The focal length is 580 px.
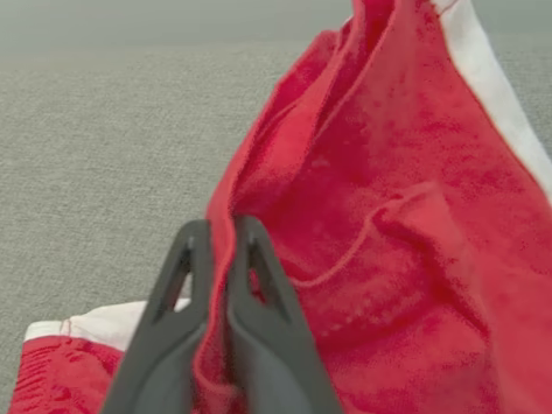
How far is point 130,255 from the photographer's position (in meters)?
0.260

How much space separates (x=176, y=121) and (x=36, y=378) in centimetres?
17.7

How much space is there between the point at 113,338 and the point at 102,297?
4.6cm

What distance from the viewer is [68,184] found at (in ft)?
0.997

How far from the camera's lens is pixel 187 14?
0.709m

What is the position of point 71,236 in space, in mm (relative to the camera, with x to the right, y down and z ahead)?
(-100, 15, 276)

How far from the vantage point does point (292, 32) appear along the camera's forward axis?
27.33 inches

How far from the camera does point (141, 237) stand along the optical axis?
267mm

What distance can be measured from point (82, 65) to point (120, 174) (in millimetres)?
152

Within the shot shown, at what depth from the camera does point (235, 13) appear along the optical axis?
2.273 feet

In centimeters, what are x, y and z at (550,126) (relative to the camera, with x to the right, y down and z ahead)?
(12.1, -3.6, 27.2)

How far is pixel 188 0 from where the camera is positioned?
2.280 feet

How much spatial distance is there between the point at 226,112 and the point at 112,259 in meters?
0.110

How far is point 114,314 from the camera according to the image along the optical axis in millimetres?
220

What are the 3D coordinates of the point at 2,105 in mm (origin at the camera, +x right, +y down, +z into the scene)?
(-192, -72, 387)

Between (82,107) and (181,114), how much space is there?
0.254ft

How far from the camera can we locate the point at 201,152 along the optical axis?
30.2cm
